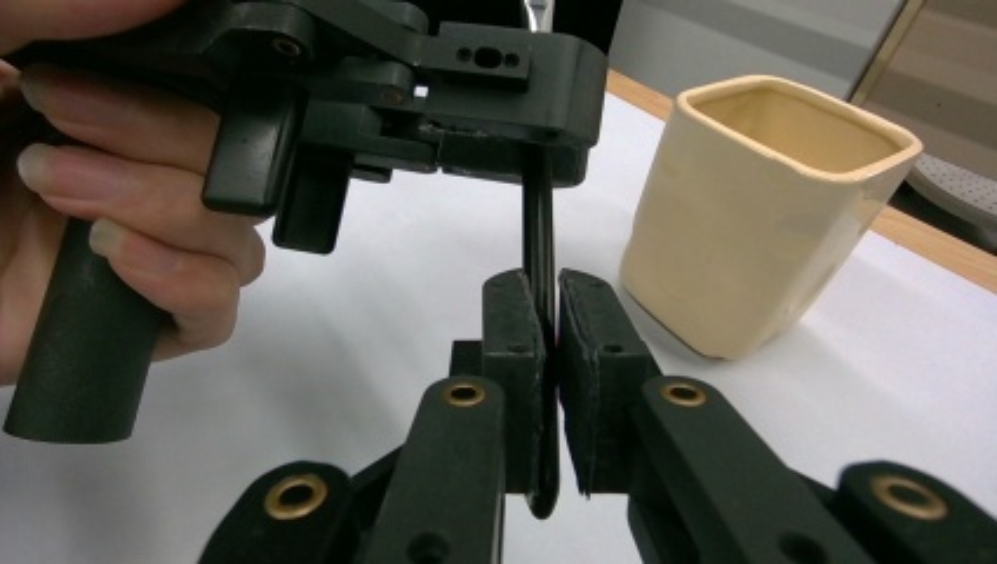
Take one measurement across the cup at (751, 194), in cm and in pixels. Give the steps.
True size ≈ 12.9 cm
Edge pixels: (663, 324), (821, 93)
Size in pixels = √((821 − 663)² + (324 − 93)²) = 280 px
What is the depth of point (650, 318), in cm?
27.2
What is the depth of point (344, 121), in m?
0.145
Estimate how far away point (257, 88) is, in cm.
11.2
